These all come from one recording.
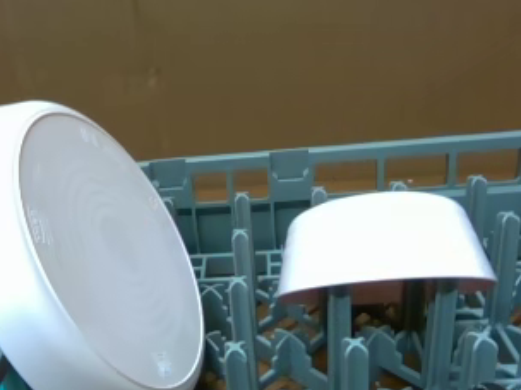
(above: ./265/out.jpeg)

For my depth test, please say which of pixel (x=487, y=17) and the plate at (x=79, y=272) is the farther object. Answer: pixel (x=487, y=17)
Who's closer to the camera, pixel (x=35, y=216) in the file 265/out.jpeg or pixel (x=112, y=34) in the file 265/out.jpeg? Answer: pixel (x=35, y=216) in the file 265/out.jpeg
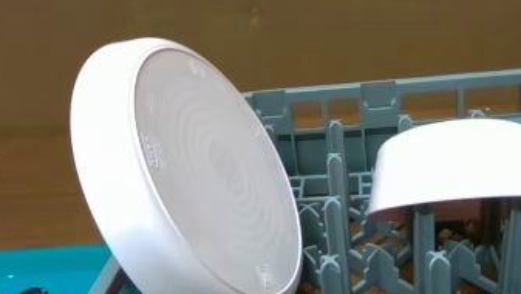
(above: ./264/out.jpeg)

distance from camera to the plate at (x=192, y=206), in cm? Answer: 24.5
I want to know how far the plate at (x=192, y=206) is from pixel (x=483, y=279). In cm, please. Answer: 20.5
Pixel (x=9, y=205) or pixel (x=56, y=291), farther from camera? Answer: pixel (x=9, y=205)
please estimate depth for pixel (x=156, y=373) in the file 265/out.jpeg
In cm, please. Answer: 25.6
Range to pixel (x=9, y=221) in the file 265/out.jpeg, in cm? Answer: 20.8
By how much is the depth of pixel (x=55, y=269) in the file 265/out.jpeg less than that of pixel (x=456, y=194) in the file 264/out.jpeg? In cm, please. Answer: 3.7
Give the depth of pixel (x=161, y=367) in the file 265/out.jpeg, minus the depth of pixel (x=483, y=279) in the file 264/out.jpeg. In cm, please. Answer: -6.0
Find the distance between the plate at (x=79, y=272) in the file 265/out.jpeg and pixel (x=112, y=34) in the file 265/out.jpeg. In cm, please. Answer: 40.0
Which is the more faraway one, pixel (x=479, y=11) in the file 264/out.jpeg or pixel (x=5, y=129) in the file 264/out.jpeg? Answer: pixel (x=5, y=129) in the file 264/out.jpeg
